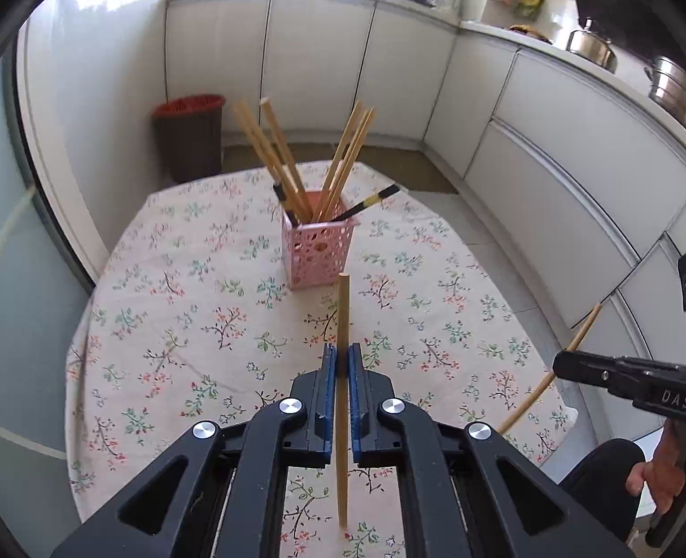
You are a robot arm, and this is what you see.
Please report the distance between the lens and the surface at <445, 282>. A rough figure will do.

16 inches.

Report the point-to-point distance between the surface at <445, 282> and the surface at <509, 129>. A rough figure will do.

30 inches.

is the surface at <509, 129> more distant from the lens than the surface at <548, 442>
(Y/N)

Y.

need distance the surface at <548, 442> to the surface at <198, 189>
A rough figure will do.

28 inches.

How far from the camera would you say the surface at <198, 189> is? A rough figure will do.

17 inches.

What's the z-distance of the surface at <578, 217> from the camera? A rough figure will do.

22 inches.

